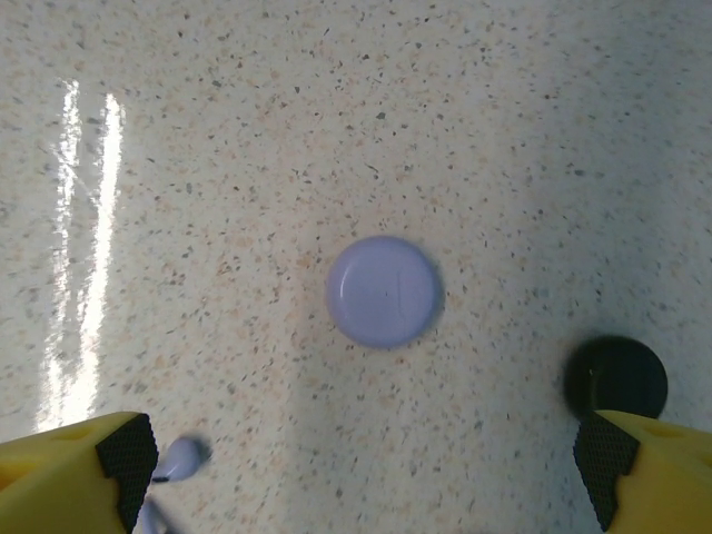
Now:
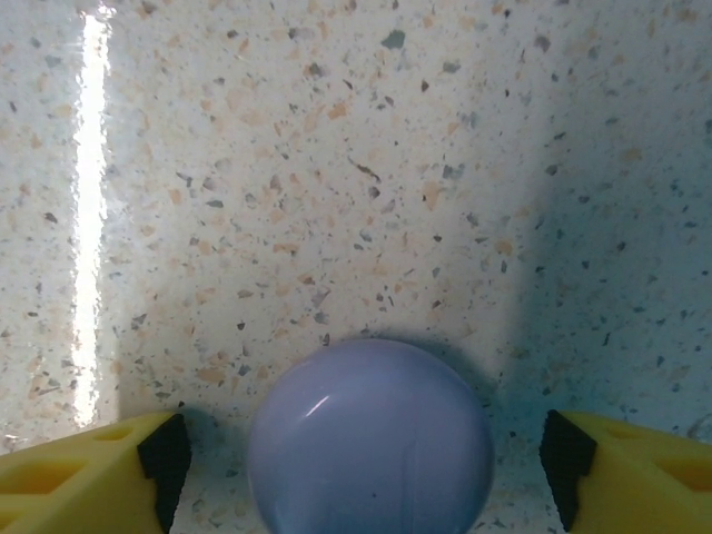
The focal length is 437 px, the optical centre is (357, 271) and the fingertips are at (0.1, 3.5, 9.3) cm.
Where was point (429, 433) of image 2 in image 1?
[407, 267]
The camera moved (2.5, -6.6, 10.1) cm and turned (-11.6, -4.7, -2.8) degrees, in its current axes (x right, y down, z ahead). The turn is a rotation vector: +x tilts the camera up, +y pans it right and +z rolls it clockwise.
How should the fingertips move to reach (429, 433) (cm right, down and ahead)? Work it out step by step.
Match in image 1: (407, 267)
Lens distortion: small
With the camera's turn undone = (407, 267) rotated by (11.6, 4.7, 2.8) degrees = (448, 180)
Disparity in y = 180 - 433 = -253 px
Pixels from centre = 180 - 271 = -91 px
Depth = (focal length * move down - pixels from centre * move ahead) / disparity = (437 * (-6.6) - (-91) * 10.1) / (-253) = (-2884.2 - (-919.1)) / (-253) = -1965.1 / (-253) = 7.8 cm
Right of the camera = (x - centre x) * depth / focal length = (429 - 357) * 7.8 / 437 = 1.3 cm
Down from the camera = (y - centre y) * depth / focal length = (433 - 271) * 7.8 / 437 = 2.9 cm
Offset = (right, down, depth) - fingertips = (1.3, 2.9, 7.8) - (0.1, 3.5, 9.3) = (1.2, -0.6, -1.5) cm
Between the fingers? maybe
